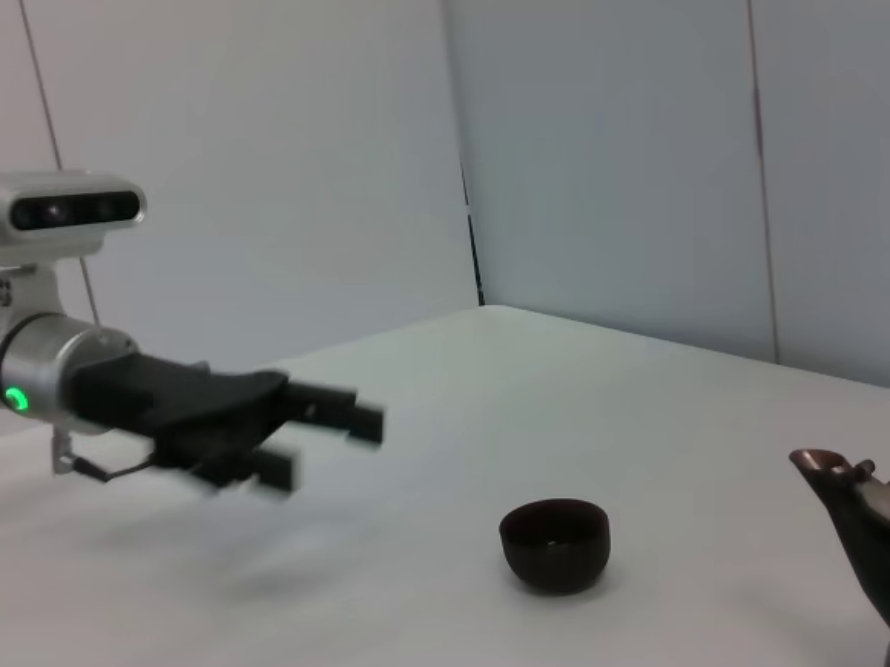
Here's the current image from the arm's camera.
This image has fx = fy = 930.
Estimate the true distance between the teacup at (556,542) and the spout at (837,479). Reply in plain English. Just about 18.6 cm.
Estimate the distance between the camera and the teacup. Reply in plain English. Close to 45.7 cm.
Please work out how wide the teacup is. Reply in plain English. Around 4.9 cm, I'd say.
